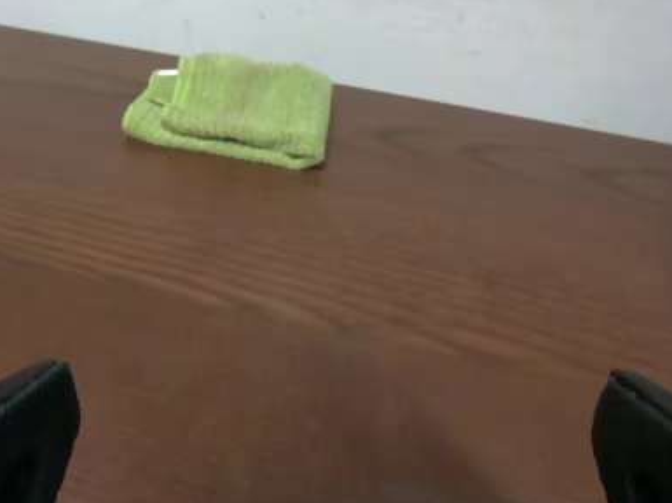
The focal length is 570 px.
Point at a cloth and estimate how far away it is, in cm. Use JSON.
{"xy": [241, 107], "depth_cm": 48.2}
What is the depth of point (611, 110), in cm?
60.7
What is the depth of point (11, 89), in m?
0.52
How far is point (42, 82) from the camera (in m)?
0.54
